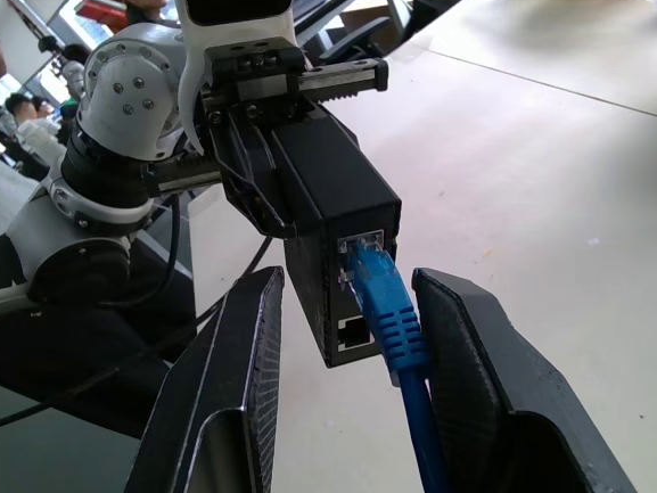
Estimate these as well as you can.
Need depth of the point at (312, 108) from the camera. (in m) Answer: 0.159 m.
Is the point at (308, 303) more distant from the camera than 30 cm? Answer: No.
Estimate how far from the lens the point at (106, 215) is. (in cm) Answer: 26.0 cm.
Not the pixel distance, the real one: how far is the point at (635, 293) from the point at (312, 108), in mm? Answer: 196 mm.
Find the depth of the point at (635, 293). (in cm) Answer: 23.5 cm.
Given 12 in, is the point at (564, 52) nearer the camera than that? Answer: No.
